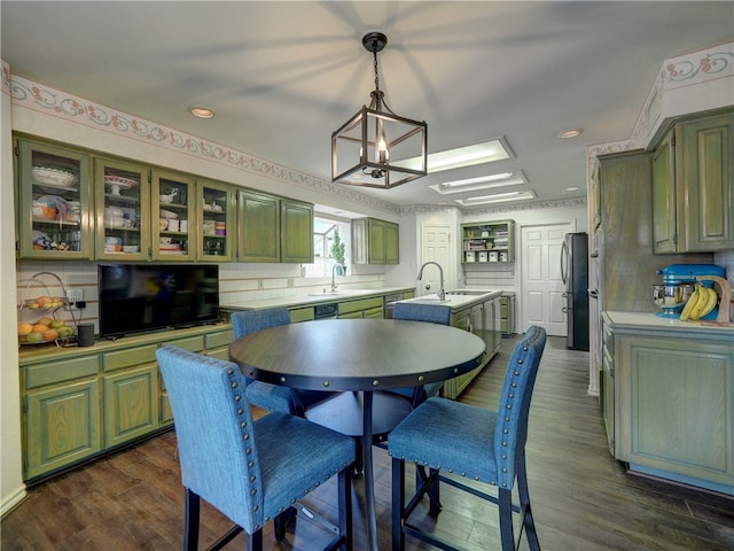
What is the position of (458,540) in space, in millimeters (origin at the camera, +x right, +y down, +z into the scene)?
(429, 1243, 1565)

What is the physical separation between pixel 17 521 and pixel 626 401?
344cm

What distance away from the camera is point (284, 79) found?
6.88 ft

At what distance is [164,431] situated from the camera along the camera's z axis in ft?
8.60

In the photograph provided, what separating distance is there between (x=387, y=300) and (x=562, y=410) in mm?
2631

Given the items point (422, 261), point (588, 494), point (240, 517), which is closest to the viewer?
point (240, 517)

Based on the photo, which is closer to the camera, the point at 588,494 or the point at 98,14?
the point at 98,14

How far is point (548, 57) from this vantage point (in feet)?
6.22

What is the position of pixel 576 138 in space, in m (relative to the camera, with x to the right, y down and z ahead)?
(1.92, -1.26, 3.05)

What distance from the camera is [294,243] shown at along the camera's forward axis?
3879mm

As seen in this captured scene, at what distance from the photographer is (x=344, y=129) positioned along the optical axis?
63.8 inches

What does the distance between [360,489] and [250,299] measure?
7.81 ft

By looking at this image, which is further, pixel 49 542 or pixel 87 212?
pixel 87 212

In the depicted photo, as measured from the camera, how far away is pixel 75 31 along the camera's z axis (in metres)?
1.67

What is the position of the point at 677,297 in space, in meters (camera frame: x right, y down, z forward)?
(2.01, 0.15, 2.16)

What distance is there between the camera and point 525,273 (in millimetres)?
6207

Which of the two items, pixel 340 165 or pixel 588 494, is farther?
pixel 340 165

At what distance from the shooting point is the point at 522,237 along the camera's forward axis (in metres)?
6.21

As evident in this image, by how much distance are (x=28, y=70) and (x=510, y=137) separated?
3.47 metres

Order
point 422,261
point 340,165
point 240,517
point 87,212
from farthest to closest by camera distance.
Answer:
1. point 422,261
2. point 340,165
3. point 87,212
4. point 240,517

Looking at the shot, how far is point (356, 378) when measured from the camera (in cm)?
114

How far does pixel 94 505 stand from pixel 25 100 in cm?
242

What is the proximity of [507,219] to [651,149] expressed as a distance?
3.88m
